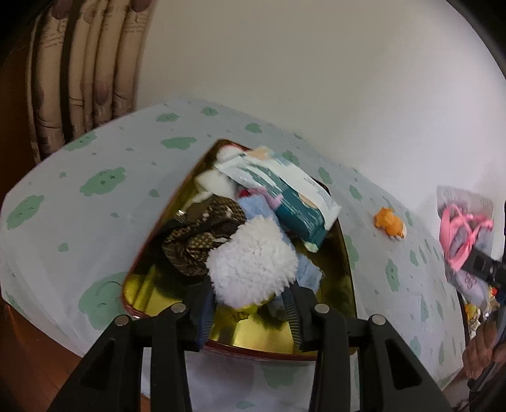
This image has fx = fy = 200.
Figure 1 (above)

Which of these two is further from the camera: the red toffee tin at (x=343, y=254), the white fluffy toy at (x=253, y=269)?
the red toffee tin
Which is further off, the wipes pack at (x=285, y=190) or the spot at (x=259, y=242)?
the wipes pack at (x=285, y=190)
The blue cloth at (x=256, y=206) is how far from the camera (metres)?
0.171 meters
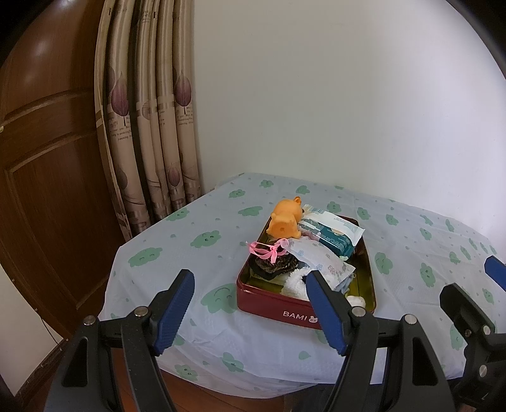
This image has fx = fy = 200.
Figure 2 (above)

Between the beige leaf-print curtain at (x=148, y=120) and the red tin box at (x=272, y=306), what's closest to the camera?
the red tin box
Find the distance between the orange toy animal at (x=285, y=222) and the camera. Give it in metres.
0.289 meters
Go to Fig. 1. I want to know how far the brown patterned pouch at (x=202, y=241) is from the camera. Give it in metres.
0.128 meters
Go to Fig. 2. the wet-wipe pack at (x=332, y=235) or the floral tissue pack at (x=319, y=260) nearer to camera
the floral tissue pack
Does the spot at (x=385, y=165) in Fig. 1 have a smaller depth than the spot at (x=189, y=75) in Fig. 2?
yep
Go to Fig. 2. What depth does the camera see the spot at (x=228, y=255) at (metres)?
0.337 meters
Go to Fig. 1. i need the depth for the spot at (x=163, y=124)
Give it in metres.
0.332 meters
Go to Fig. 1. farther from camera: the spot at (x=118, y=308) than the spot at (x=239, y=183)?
nope
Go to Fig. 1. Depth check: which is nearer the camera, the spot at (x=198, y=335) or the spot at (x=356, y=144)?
the spot at (x=198, y=335)
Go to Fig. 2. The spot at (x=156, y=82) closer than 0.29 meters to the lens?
nope
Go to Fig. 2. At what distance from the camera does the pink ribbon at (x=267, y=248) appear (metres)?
0.269 meters
